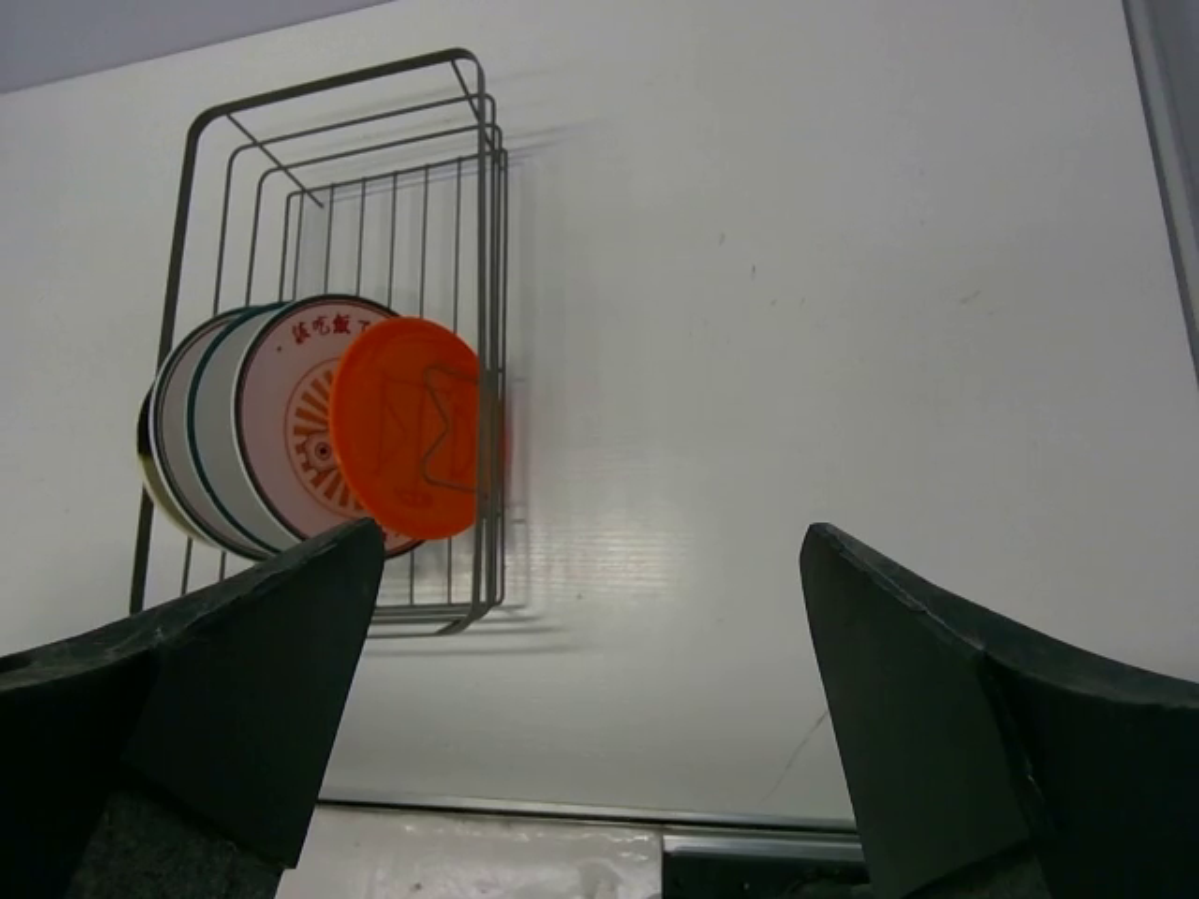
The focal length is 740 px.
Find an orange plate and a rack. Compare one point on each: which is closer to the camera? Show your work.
Orange plate: at (405, 383), depth ≈ 49.0 cm
Rack: at (356, 182), depth ≈ 64.8 cm
Comparison: 49.0 < 64.8
Closer: orange plate
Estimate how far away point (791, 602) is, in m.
0.485
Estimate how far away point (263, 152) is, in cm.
68.9
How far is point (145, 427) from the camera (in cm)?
45.7
